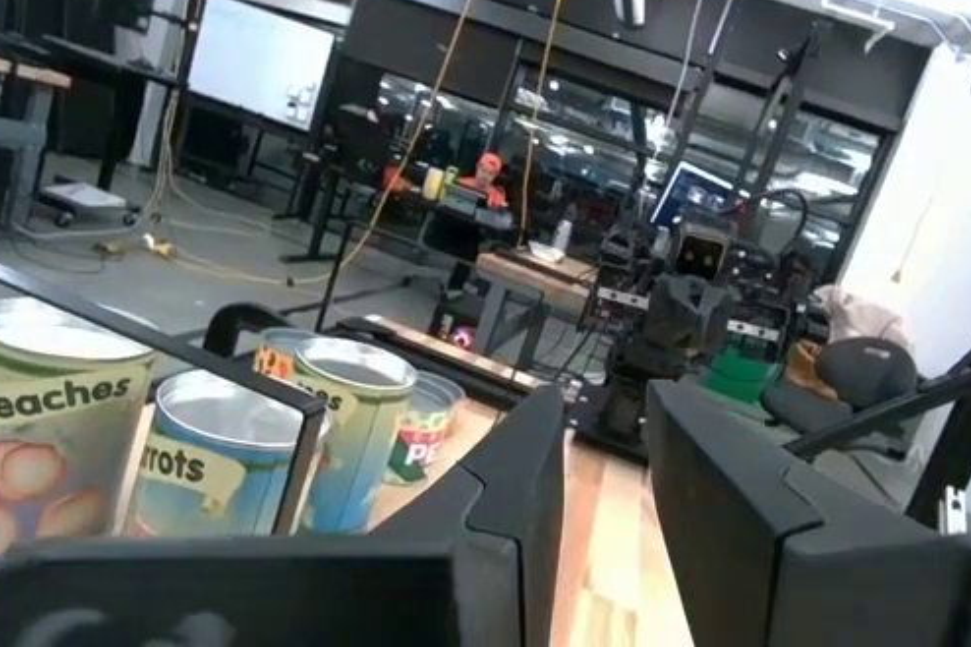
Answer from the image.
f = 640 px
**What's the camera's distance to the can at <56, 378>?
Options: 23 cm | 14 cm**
23 cm

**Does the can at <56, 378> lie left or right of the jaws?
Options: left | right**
left

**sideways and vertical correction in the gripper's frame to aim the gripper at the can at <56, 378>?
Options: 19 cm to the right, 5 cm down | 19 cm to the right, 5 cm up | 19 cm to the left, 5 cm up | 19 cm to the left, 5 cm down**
19 cm to the left, 5 cm down

